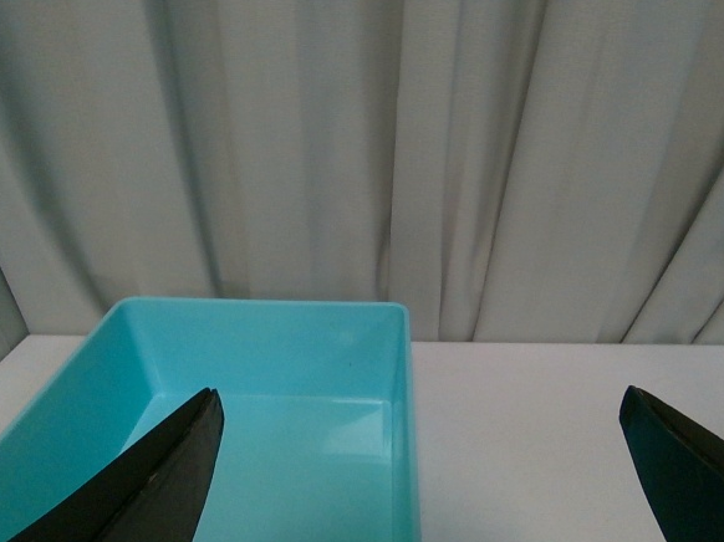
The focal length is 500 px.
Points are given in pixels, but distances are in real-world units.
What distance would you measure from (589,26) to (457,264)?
219 millimetres

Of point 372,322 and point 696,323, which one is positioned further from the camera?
point 696,323

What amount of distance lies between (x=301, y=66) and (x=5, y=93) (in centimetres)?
24.5

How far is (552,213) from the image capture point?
438 millimetres

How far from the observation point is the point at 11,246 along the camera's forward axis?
0.481m

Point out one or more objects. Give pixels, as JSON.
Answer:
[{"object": "empty teal bin", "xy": [258, 308]}]

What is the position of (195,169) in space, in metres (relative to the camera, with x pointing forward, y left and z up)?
(0.440, 0.146, 0.089)

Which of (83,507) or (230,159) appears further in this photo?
(230,159)

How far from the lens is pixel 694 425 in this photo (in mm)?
84

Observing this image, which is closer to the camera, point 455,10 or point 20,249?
point 455,10

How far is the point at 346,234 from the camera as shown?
46.3cm

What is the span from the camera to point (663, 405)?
0.292ft

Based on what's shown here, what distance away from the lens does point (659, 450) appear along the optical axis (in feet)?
0.282

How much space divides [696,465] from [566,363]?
18.46 inches

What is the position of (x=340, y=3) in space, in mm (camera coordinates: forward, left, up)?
(362, 16, 193)

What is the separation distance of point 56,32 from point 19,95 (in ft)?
0.219

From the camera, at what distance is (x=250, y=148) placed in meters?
0.412

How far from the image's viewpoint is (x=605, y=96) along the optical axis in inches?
15.05
